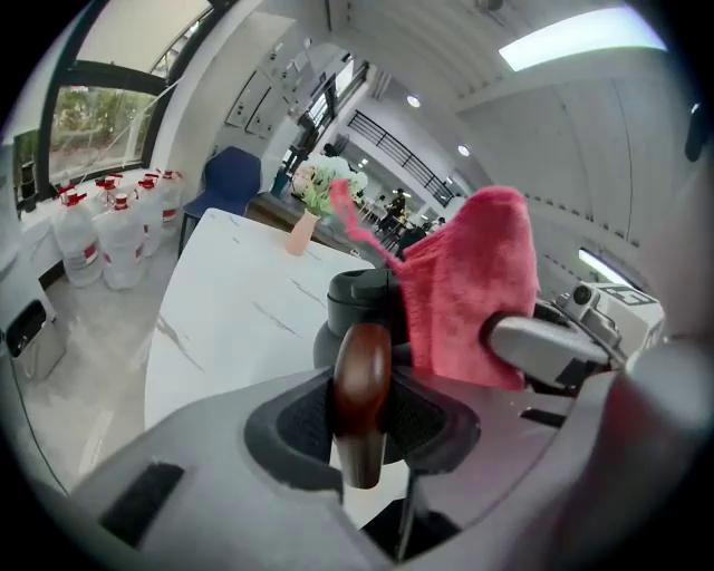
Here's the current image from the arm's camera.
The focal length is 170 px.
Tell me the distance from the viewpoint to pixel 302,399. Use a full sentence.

Judging by eye, pixel 302,399 is 6.6 cm from the camera.

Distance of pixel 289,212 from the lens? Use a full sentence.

The camera depth at pixel 289,212 is 223.8 cm.

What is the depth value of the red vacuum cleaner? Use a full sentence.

I don't see any red vacuum cleaner in this image.

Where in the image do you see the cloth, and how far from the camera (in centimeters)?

468,294, 7.9 cm

